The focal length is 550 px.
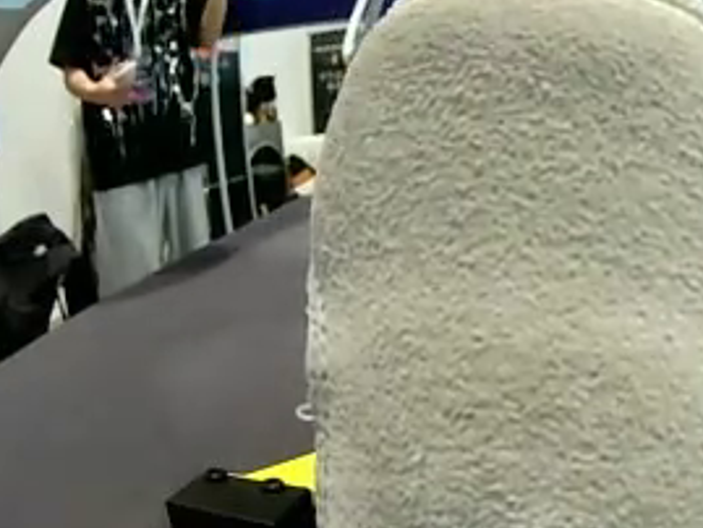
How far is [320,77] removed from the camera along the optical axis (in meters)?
4.63

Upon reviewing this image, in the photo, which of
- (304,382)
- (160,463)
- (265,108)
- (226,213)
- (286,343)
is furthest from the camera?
(265,108)

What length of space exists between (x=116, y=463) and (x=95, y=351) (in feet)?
0.43

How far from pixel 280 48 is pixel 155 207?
3106 millimetres

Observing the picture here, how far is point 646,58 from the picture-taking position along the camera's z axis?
0.154 feet

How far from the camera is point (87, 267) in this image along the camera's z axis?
4.802 ft

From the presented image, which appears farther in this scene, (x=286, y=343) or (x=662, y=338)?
(x=286, y=343)

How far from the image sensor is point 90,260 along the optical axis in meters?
1.45

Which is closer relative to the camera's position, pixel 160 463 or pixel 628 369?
pixel 628 369

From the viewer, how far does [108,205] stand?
1.36 meters

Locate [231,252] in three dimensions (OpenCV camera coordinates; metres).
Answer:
(-0.111, -0.010, 0.496)

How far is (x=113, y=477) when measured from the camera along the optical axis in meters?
0.19

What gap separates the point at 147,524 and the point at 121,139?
1.34 m

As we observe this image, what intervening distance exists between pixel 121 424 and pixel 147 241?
1.30 metres

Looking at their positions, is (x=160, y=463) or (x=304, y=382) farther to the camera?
(x=304, y=382)

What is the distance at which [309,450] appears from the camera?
0.19 m

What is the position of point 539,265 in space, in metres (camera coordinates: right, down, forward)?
(0.018, 0.000, 0.051)

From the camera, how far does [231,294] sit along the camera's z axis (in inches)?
15.07

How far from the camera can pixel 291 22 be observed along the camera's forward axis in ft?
5.97

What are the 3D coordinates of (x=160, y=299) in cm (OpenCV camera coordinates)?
(-14.4, 2.6, 39.2)

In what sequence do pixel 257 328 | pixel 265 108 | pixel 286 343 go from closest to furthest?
1. pixel 286 343
2. pixel 257 328
3. pixel 265 108

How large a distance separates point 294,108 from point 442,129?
15.088 feet

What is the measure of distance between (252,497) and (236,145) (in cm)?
288.7
